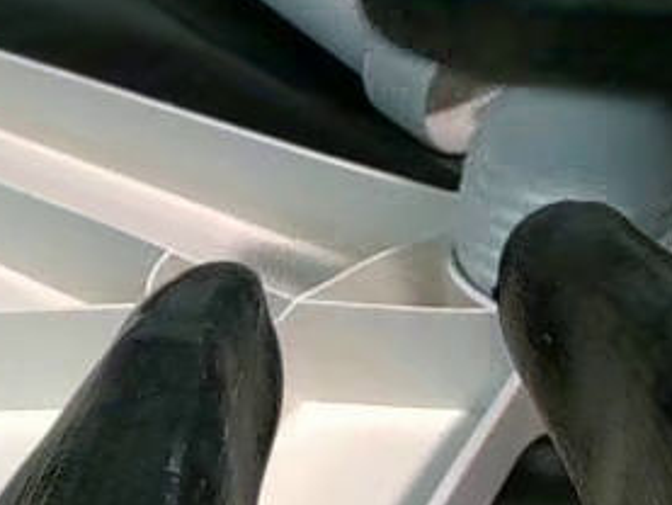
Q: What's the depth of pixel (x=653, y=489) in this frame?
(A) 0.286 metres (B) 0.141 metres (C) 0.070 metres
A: C
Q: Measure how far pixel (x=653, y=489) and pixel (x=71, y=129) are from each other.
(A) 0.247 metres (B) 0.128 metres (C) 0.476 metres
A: A
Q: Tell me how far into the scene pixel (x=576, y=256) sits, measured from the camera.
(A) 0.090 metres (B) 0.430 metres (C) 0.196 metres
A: A
